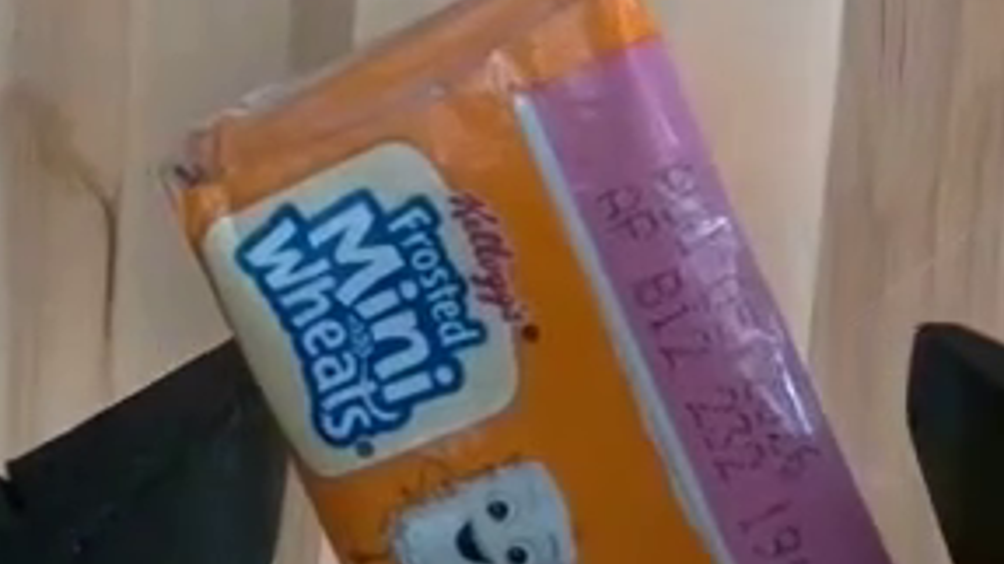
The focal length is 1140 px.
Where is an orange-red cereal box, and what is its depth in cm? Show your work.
Position in the image: (460, 222)
Endpoints: (331, 536), (785, 334)
Span in the image = √((785 - 331)² + (536 - 334)²) = 497 px
Real span ≈ 4.0 cm
Depth = focal length × real span / span in the image = 1140 × 4.0 / 497 = 9.2 cm
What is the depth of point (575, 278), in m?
0.087
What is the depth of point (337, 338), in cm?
9.0
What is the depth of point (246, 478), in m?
0.091
